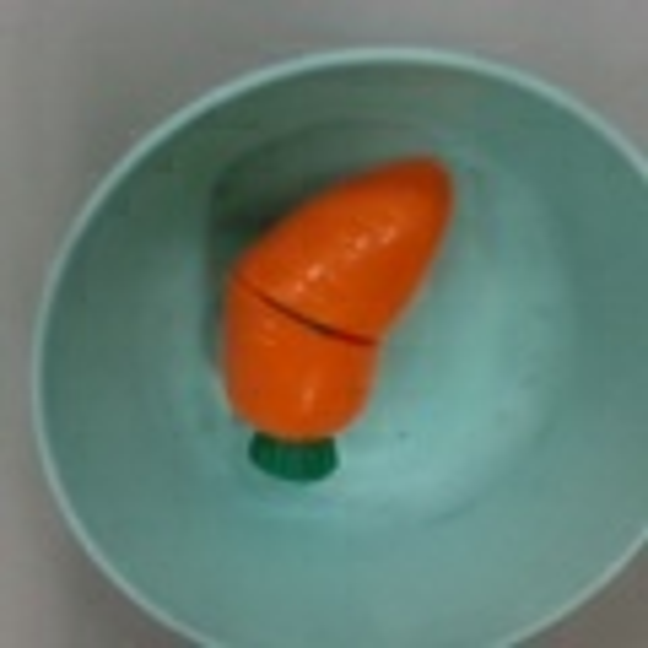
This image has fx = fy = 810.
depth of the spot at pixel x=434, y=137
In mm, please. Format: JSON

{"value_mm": 178}

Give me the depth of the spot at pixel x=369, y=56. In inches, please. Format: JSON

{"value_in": 5.2}

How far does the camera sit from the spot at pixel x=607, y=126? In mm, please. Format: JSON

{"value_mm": 142}

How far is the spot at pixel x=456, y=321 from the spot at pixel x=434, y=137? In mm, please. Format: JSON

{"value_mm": 47}

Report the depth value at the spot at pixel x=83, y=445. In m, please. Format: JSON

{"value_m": 0.164}

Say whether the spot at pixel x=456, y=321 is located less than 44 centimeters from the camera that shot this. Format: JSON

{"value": true}

